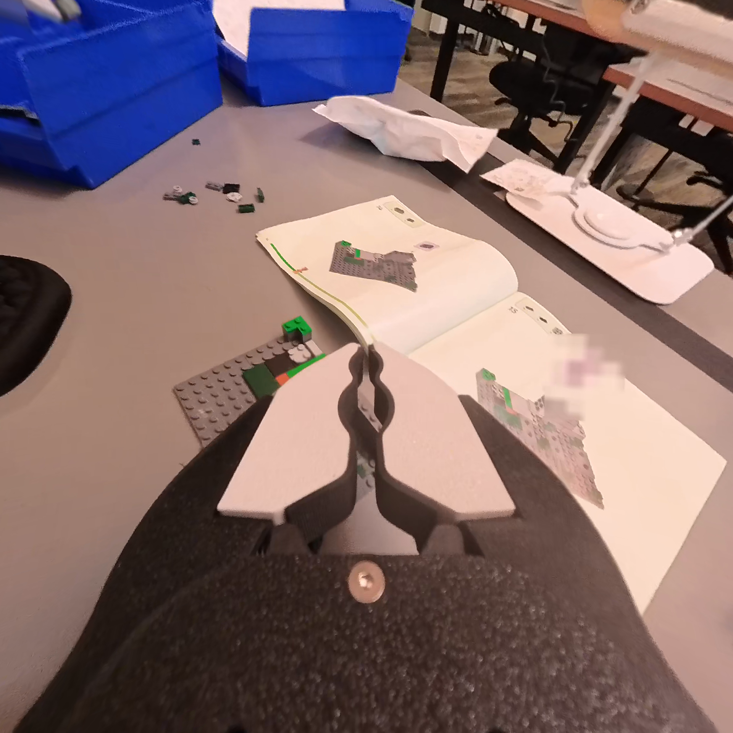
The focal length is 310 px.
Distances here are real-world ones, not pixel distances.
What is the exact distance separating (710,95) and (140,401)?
1856mm

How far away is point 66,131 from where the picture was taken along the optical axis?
0.264m

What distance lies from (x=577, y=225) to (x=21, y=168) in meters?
0.605

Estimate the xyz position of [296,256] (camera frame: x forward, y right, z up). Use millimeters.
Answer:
(287, -65, 102)

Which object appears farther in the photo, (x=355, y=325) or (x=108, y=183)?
(x=108, y=183)

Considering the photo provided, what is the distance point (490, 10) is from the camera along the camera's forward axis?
1.452 m

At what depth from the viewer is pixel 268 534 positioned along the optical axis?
2.38 inches

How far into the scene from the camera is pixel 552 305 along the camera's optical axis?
0.977ft

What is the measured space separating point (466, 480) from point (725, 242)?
8.150ft

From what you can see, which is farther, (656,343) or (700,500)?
(656,343)

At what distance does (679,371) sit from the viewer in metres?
0.271

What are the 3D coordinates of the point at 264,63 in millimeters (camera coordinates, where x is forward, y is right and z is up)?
(422, -140, 416)

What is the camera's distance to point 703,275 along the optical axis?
1.166ft

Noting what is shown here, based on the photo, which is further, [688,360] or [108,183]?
[108,183]

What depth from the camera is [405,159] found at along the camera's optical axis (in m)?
0.430

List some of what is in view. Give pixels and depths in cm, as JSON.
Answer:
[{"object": "open instruction booklet", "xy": [416, 285], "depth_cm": 25.1}, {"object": "crumpled white bag", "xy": [409, 132], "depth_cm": 37.8}, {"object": "grey baseplate", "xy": [215, 396], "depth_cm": 20.0}]

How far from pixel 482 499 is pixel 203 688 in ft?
0.179

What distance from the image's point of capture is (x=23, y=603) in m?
0.138
